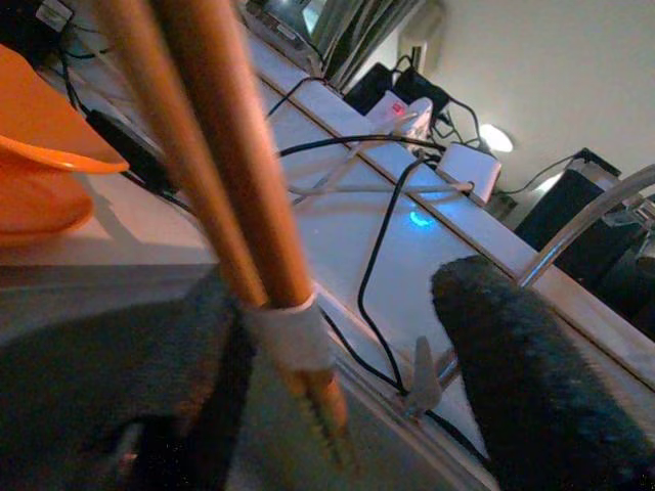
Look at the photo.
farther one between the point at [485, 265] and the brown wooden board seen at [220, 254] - not found
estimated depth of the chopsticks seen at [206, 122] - 4.9 cm
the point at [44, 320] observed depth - 19.1 cm
